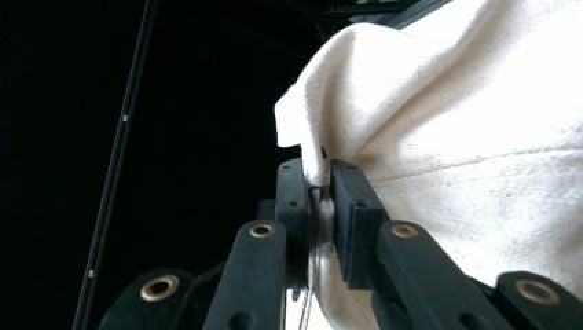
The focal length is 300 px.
(1) Tell me how far into the scene point (231, 183) sits, measured from the camera. Measure in inches. Roughly is fine. Tell me briefly.
Solution: 47 inches or so.
(2) From this vantage point, how far off is the cloth bag at (468, 138) (inches)? Roughly is fine. Tell me briefly.
Solution: Roughly 7 inches.
(3) How far apart are the cloth bag at (468, 138) and point (231, 183) in real space, point to point (inches)? Roughly is fine. Tell me briefly.
Solution: approx 43 inches
(4) Is point (261, 179) in front of point (172, 206), as seen from the camera?
Solution: No
(5) please estimate depth for point (266, 114)
Measure in inches. Roughly is fine. Tell me briefly.
Solution: The depth is 51 inches.
(6) Range to point (245, 180) (inches)? Roughly is fine. Tell me briefly.
Solution: The camera is 48 inches from point (245, 180).
(7) farther from camera: point (224, 231) than point (568, 72)?
Solution: Yes
